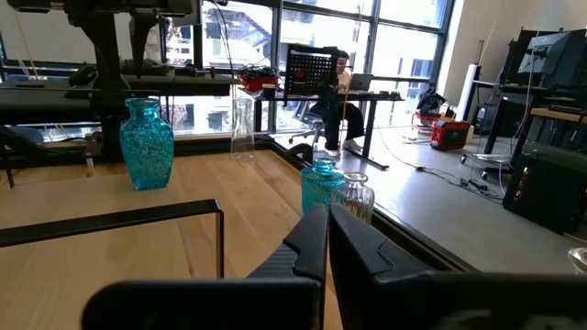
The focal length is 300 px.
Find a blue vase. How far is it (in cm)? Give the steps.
Position in the image: (145, 132)
Opposite edges: (146, 98), (146, 189)
Apparent span = 189 - 98 = 91 px
Actual span ≈ 13.0 cm
Depth = focal length × actual span / apparent span = 300 × 13.0 / 91 = 42.9 cm
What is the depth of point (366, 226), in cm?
8.4
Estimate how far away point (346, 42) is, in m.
4.648
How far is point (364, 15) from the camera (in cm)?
462.1
